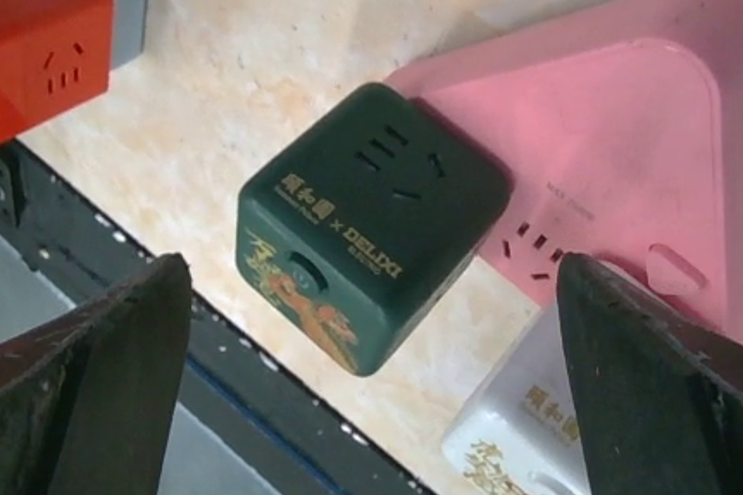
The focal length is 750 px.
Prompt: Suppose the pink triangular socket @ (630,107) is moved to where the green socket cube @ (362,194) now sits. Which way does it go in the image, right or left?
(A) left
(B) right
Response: A

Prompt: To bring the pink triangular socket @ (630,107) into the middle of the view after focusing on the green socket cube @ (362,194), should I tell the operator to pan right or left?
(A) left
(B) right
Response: B

